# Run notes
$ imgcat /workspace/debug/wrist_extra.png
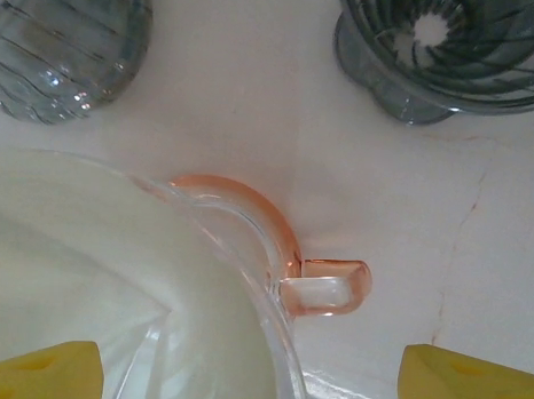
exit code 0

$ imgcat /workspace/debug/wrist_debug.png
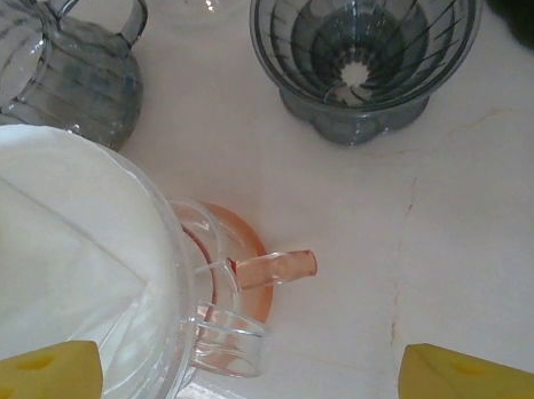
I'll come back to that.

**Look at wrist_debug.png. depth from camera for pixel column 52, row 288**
135 mm.

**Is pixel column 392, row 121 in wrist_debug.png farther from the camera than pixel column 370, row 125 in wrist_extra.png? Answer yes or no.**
Yes.

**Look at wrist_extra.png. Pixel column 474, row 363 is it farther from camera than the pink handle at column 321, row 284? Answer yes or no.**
No.

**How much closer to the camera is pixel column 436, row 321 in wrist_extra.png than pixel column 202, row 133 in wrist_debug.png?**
69 mm.

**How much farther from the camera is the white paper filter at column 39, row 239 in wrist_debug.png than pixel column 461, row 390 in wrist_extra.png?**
64 mm.

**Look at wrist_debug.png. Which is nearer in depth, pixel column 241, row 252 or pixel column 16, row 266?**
Pixel column 16, row 266.

